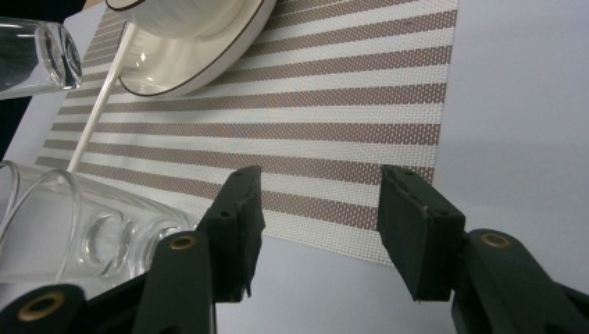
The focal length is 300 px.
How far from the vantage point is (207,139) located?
8.93 inches

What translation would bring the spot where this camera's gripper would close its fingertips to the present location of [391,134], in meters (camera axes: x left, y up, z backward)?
(-0.042, 0.024, -0.045)

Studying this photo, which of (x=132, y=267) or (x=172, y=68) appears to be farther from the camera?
(x=172, y=68)

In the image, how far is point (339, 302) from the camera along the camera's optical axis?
144 millimetres

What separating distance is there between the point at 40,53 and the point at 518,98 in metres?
0.357

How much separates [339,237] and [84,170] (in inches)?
11.19

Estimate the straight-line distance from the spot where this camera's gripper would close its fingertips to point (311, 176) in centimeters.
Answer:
6.1

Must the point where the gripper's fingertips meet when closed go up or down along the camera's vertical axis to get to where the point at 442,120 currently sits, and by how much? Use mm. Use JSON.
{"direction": "up", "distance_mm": 30}

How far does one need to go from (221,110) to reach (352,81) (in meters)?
0.103

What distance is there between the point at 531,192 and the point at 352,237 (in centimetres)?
7.7

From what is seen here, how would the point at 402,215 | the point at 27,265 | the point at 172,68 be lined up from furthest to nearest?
1. the point at 172,68
2. the point at 27,265
3. the point at 402,215

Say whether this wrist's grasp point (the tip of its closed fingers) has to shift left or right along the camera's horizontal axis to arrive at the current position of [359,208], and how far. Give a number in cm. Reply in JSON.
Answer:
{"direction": "right", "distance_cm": 2.4}

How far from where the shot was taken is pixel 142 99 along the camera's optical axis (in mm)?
294

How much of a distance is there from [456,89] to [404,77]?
0.090ft

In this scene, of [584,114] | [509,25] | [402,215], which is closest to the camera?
[402,215]

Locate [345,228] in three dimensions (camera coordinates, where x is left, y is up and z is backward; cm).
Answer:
(-2.6, -3.1, -15.4)

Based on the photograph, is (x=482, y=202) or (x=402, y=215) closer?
(x=402, y=215)

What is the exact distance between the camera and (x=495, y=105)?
13.8cm

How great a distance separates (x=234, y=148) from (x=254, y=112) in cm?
2.9

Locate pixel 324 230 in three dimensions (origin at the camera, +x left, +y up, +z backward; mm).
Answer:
(-16, -33, -159)

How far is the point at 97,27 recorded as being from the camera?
419mm

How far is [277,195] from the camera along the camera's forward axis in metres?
0.181

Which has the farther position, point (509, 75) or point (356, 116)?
point (356, 116)

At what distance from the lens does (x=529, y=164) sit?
0.407 feet

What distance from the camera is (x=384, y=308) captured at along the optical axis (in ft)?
0.438

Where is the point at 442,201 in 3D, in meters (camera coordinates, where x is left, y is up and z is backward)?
(-0.037, -0.008, -0.076)

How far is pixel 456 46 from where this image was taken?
0.155 m
